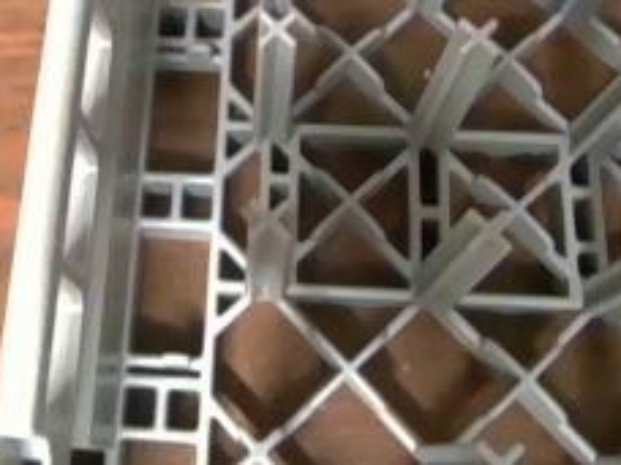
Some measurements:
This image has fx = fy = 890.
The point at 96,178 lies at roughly 9.5 in from the camera.
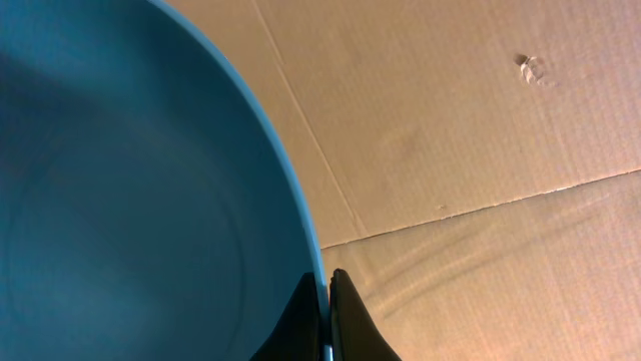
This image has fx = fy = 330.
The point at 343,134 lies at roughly 12.9 in from the camera.
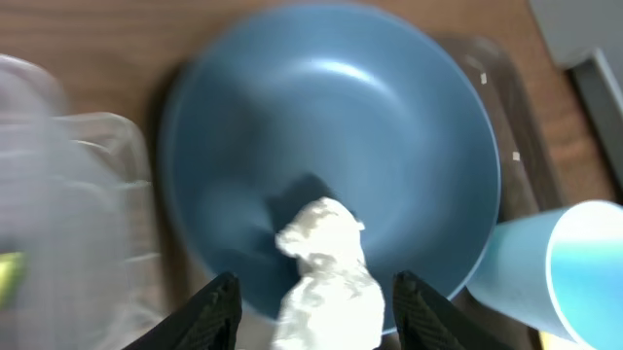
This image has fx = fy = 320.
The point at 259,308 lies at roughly 6.8 in from the camera.
